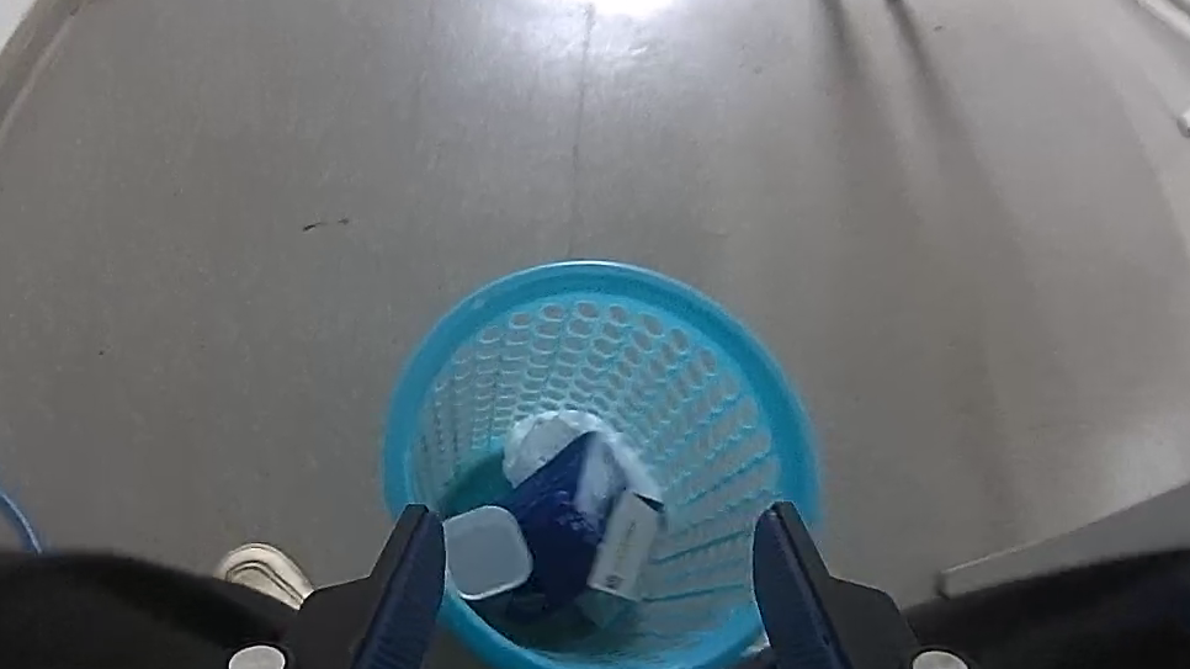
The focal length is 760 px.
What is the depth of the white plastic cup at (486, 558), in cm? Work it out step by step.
Physical size ≈ 6.2 cm
Edge pixels: (470, 511), (498, 594)
Size in pixels = √((498 - 470)² + (594 - 511)²) = 88 px
Depth = focal length · physical size / size in pixels = 760 · 6.2 / 88 = 53.5 cm
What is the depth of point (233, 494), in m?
0.589
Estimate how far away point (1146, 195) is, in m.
1.200
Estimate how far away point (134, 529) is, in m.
0.549
